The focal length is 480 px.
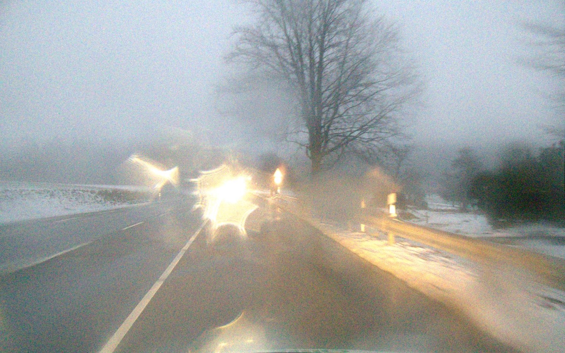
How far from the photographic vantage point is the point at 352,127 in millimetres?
29052

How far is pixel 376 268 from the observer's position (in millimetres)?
8724

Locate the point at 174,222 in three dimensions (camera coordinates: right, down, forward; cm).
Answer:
(-433, 178, 1819)

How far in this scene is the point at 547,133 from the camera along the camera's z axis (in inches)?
370

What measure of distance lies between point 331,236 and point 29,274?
7.77 m

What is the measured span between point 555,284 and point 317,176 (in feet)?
79.2

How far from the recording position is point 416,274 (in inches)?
294

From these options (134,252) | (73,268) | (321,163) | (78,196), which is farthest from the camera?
(78,196)

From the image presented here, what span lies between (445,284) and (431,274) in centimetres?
54

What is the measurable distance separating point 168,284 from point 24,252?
17.3 ft

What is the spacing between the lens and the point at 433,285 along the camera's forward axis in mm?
6770

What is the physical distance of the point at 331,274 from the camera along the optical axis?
804 centimetres

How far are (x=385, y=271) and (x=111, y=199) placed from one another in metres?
36.7

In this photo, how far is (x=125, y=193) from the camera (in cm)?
4680

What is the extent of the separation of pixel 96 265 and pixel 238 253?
2867 mm

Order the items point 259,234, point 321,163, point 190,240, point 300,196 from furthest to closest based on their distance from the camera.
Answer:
point 300,196
point 321,163
point 259,234
point 190,240

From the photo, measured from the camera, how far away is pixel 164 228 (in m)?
16.3

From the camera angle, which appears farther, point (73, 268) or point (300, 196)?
point (300, 196)

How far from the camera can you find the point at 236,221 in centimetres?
1885

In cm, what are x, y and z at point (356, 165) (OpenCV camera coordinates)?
(384, -41, 2614)

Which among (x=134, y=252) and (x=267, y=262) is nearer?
(x=267, y=262)

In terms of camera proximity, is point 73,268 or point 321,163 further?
point 321,163

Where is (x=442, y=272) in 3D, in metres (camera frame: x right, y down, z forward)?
(2.41, 1.46, 7.36)
